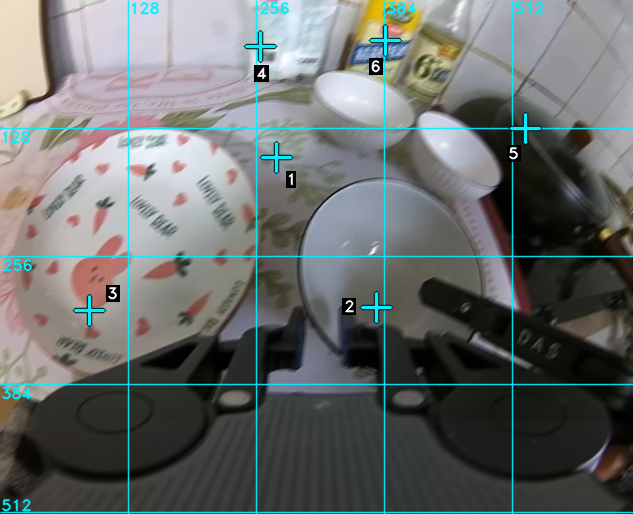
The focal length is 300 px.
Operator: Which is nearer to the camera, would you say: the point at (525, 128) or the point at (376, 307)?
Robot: Checking the point at (525, 128) against the point at (376, 307), the one with less depth is the point at (376, 307).
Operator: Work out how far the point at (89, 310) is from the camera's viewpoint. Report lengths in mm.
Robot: In camera coordinates, the point at (89, 310) has a depth of 154 mm.
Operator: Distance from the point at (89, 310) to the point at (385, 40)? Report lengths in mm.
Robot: The estimated distance from the point at (89, 310) to the point at (385, 40) is 418 mm.
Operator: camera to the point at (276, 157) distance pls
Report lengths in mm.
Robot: The point at (276, 157) is at a depth of 292 mm.
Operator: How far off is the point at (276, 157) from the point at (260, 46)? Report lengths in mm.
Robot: The straight-line distance between the point at (260, 46) and the point at (276, 157) is 170 mm.
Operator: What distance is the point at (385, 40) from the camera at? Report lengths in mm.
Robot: The point at (385, 40) has a depth from the camera of 303 mm.
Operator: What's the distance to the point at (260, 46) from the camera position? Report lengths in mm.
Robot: The point at (260, 46) lies at roughly 312 mm from the camera.
